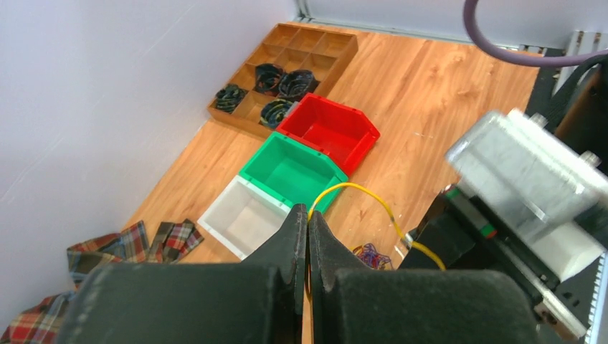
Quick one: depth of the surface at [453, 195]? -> Its depth is about 15.1 centimetres.
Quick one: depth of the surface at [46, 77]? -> Its depth is about 51.6 centimetres.
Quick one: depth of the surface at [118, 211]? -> Its depth is about 70.8 centimetres.
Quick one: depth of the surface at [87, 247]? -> Its depth is about 66.2 centimetres.
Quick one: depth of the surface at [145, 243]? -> Its depth is about 68.3 centimetres.
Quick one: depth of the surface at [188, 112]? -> Its depth is about 78.2 centimetres.
